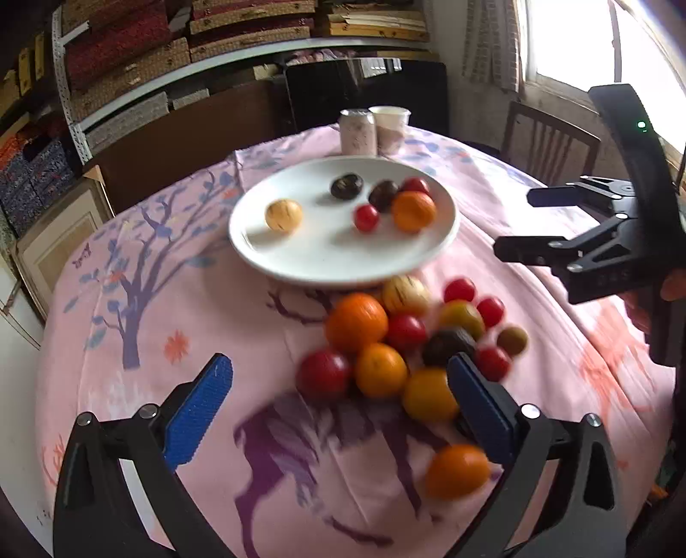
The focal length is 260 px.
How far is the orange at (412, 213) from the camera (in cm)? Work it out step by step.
Actual size ≈ 4.5 cm
Edge pixels: (412, 234), (414, 191)
Apparent size = √((414 − 412)² + (234 − 191)²) = 43 px
Depth = focal length × actual size ÷ apparent size = 260 × 4.5 ÷ 43 = 27.2 cm
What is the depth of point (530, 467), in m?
0.04
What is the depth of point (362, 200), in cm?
33.2
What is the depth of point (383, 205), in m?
0.30
